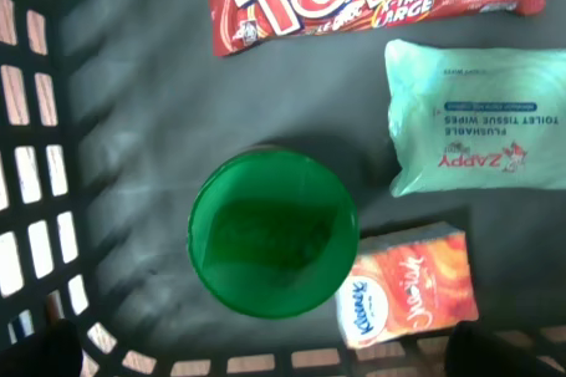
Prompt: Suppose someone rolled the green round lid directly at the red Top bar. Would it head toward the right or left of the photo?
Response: right

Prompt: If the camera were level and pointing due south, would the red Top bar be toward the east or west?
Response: west

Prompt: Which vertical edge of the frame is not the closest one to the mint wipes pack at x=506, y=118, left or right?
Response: left

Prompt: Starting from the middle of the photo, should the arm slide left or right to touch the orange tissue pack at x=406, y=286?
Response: right

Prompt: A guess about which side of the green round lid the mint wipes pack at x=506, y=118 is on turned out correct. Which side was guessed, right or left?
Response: right

